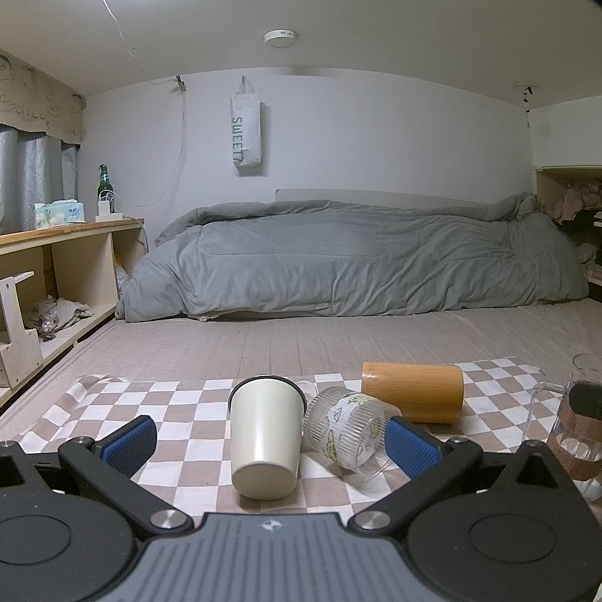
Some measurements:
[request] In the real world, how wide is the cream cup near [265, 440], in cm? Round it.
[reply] About 7 cm.
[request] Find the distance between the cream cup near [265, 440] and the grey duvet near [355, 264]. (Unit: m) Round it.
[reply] About 0.89 m.
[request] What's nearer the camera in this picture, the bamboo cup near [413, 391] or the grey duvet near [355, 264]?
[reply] The bamboo cup.
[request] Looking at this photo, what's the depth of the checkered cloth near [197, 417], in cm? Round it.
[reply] About 42 cm.
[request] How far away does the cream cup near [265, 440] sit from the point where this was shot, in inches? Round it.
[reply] About 12 in.
